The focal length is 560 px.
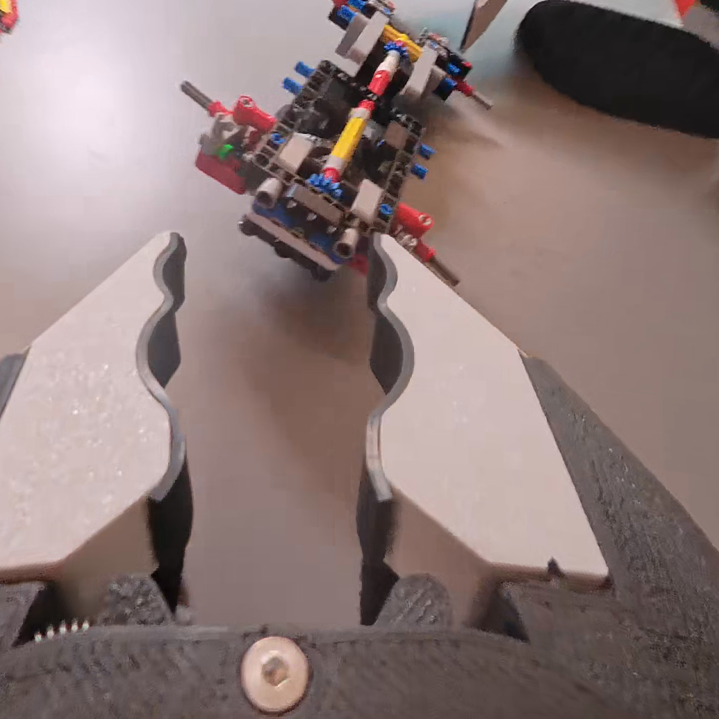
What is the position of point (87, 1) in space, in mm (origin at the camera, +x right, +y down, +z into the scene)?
(-159, -211, 283)

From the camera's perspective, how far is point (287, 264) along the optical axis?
244mm

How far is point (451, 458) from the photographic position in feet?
0.26

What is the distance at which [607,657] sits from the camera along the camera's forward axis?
0.06m

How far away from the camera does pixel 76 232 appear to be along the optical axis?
8.36 inches

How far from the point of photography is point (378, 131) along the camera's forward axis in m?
0.24

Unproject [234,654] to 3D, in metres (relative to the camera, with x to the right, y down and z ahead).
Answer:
(-0.012, 0.026, 0.054)

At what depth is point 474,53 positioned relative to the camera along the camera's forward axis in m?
0.39

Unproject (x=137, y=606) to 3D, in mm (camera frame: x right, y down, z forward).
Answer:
(-24, 25, 59)

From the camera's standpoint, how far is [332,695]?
0.174ft

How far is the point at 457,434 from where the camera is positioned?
84 millimetres

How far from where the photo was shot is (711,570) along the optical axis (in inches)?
2.86
